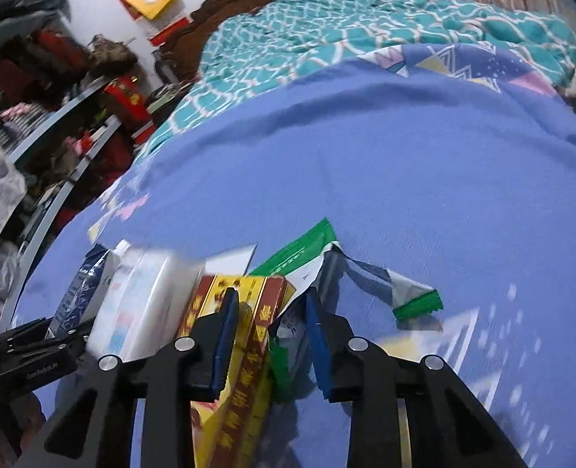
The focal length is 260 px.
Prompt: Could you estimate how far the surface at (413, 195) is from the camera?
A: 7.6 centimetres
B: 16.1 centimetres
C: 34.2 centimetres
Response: B

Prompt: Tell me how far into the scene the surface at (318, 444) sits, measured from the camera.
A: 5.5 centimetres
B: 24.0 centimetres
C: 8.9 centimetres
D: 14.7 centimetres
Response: C

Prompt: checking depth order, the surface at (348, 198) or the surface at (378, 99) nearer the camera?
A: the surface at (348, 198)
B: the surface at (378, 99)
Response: A

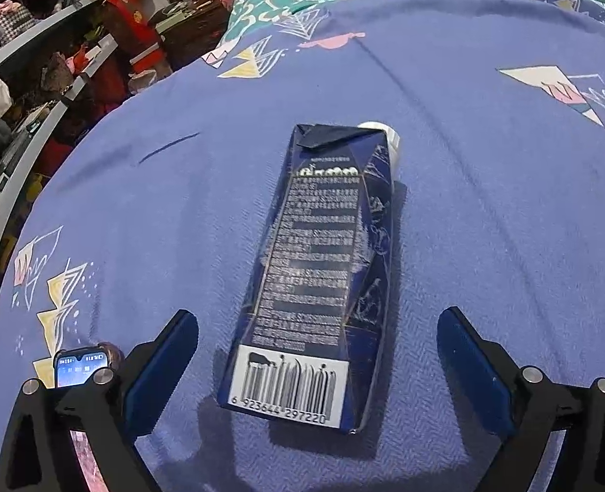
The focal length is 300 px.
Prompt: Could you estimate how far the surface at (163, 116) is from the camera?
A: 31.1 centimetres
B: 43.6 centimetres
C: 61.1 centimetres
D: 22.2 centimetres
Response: A

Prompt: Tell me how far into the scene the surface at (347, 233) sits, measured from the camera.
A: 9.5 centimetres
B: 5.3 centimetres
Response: A

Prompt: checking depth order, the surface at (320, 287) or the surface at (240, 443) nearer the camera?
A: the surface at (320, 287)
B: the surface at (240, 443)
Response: A

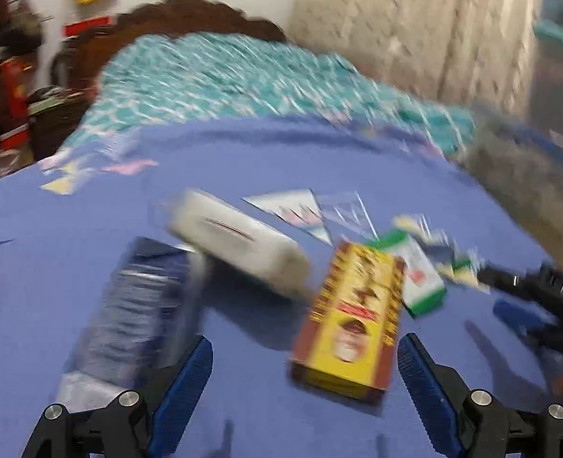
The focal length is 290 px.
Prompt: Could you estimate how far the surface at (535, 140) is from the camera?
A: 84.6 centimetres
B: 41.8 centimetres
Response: B

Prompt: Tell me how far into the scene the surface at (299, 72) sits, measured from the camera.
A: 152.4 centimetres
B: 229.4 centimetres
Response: A

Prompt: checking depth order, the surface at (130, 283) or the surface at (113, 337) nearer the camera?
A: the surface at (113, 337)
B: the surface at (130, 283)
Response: A

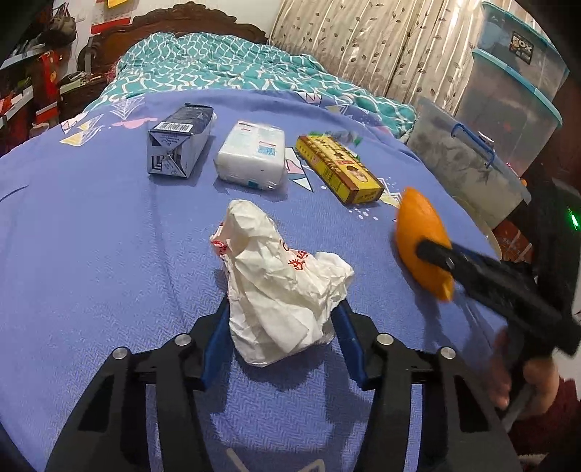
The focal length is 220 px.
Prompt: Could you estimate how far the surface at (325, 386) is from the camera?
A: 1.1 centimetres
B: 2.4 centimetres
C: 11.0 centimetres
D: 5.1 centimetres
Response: C

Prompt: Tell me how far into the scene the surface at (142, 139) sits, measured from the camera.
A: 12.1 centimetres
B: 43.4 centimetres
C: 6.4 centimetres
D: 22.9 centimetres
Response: D

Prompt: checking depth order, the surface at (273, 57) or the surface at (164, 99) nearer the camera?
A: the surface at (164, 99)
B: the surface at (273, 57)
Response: A

